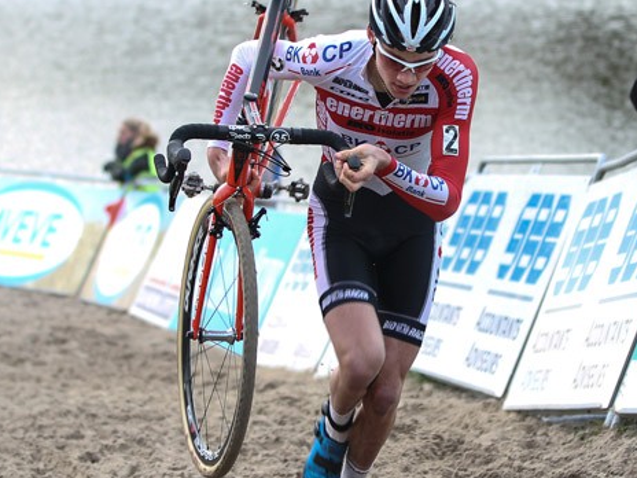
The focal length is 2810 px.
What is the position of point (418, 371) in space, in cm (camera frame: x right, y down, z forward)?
(72, 96, 2037)

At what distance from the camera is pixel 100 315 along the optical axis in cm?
2997

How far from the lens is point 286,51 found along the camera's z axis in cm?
1183

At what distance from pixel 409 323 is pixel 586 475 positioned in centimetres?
233

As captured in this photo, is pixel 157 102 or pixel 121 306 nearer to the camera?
pixel 121 306

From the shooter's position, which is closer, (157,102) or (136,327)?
(136,327)

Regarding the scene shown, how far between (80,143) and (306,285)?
33.2 meters

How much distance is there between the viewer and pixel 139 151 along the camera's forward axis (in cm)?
3110

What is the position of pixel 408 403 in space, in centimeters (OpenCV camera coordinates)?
(60, 110, 1879)

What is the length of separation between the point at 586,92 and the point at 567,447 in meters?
37.7

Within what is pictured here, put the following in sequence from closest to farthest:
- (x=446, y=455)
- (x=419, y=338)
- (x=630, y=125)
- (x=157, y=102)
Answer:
1. (x=419, y=338)
2. (x=446, y=455)
3. (x=630, y=125)
4. (x=157, y=102)

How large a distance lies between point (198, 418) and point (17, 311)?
671 inches

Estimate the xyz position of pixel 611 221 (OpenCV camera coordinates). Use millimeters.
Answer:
(1801, -105, 17223)

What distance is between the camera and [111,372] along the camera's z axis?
23314 mm

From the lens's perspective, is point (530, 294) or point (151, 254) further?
point (151, 254)

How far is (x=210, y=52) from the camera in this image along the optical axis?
6369 centimetres

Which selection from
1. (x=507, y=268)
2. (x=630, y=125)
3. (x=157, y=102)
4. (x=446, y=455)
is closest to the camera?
(x=446, y=455)

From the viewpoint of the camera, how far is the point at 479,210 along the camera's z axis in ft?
68.5

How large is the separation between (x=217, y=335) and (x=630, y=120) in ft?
125

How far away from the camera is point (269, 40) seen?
466 inches

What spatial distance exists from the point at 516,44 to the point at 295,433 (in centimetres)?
4115

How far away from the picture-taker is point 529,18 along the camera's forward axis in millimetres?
61392

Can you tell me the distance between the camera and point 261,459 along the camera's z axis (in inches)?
629
